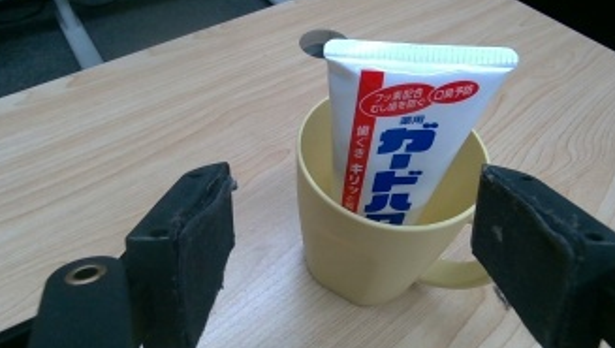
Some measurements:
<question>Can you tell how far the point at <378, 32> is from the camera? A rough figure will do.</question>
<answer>About 0.41 m</answer>
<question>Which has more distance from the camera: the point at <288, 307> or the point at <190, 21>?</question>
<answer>The point at <190, 21></answer>
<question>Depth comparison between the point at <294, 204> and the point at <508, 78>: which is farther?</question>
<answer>The point at <508, 78></answer>
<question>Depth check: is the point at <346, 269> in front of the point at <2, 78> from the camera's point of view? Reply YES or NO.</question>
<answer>YES</answer>
